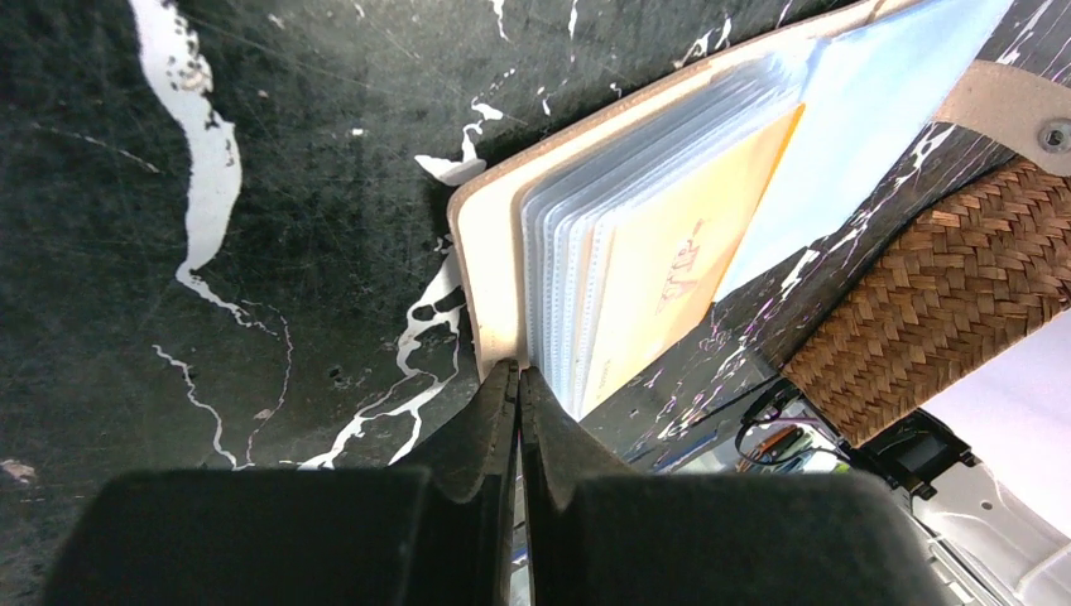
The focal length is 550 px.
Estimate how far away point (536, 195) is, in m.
0.096
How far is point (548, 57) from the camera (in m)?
0.083
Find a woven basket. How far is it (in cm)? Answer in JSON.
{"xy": [965, 284], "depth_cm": 28.6}
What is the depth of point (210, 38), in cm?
5.7
